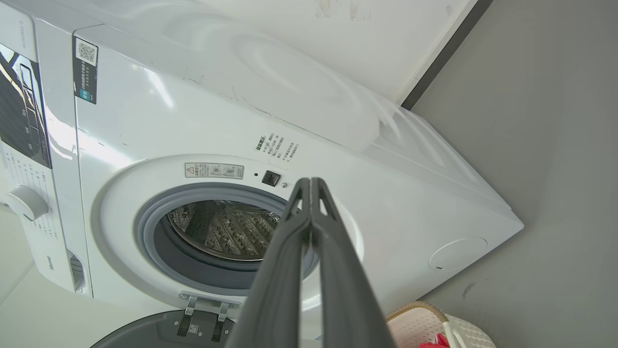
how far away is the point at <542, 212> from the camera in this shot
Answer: 42.5 centimeters
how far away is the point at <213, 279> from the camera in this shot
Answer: 55.0 centimeters
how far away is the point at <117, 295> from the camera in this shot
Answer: 52.2 centimeters
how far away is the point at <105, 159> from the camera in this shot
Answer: 30.4 centimeters
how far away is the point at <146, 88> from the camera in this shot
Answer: 25.0 centimeters
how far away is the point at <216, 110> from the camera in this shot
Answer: 26.7 centimeters
